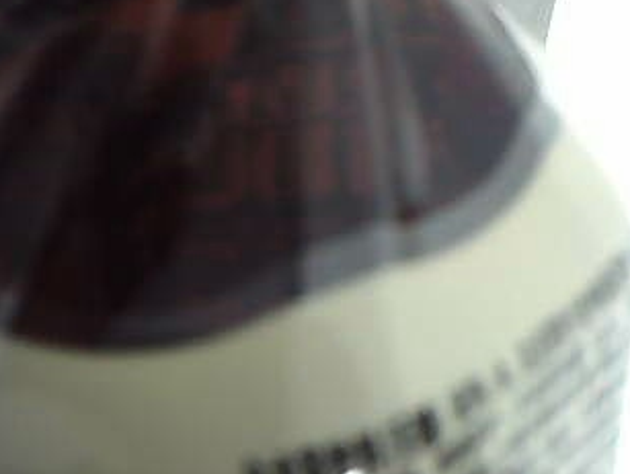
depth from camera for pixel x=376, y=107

8.5 cm

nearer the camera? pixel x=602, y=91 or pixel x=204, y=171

pixel x=204, y=171

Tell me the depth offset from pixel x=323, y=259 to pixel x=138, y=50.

4.9 cm

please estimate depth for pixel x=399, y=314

6.2 cm

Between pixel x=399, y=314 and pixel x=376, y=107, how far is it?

2.9 cm

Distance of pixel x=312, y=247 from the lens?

6.6 cm

